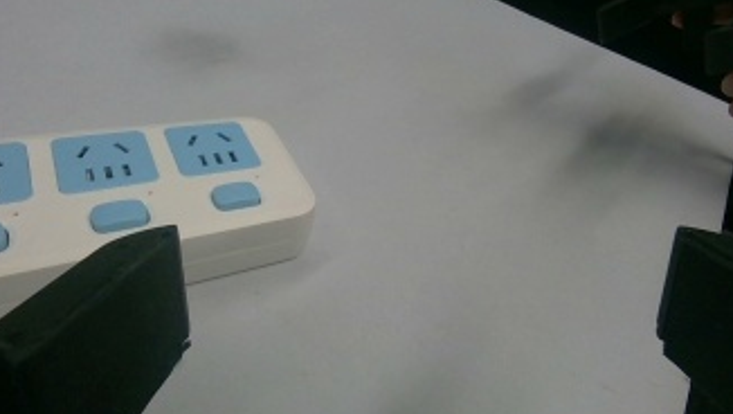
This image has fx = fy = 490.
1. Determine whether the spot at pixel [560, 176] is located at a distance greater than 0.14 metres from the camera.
Yes
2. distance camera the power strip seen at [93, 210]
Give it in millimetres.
Looks like 174 millimetres.
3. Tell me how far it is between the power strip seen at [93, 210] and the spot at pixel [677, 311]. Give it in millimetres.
About 176 millimetres.
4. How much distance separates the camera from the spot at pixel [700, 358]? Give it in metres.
Somewhere near 0.075 metres.
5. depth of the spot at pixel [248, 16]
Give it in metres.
It's 0.387 metres away.
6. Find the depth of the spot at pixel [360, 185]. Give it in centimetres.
The spot at pixel [360, 185] sits about 26.9 centimetres away.
